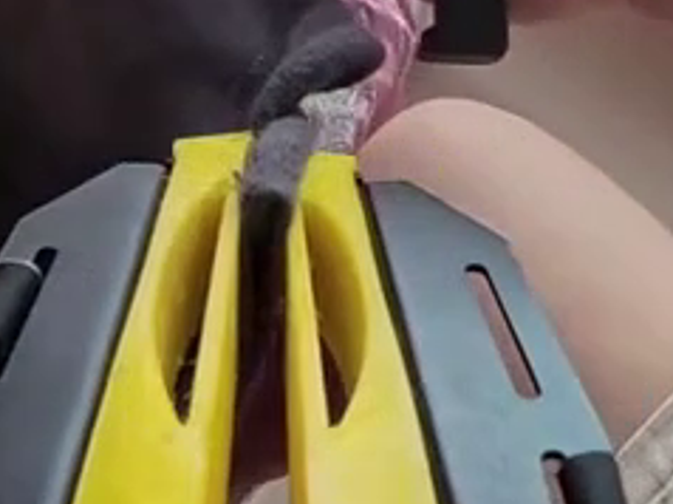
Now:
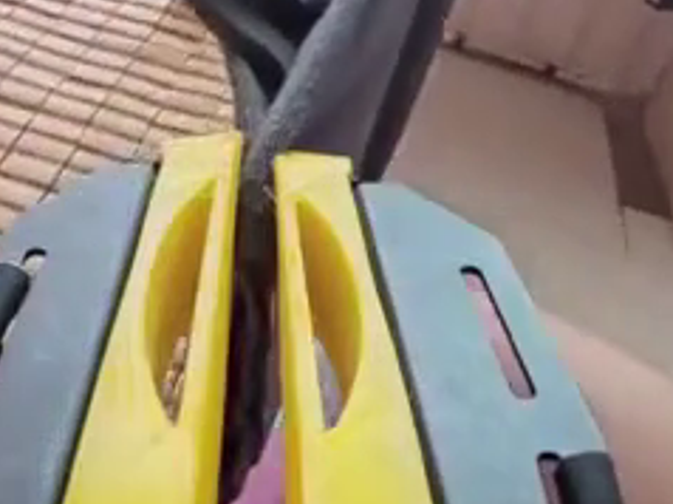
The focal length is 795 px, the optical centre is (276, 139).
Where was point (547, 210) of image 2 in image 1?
[629, 135]
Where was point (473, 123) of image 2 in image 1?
[575, 35]
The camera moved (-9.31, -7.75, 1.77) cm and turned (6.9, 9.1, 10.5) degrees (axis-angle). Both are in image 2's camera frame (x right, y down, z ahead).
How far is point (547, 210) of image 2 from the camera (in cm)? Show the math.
Match in image 1: (629, 135)
Lens distortion: too large to triangulate
Estimated depth ~ 161.5 cm
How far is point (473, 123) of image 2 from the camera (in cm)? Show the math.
Match in image 1: (575, 35)
Lens distortion: too large to triangulate
Estimated depth ~ 178.1 cm
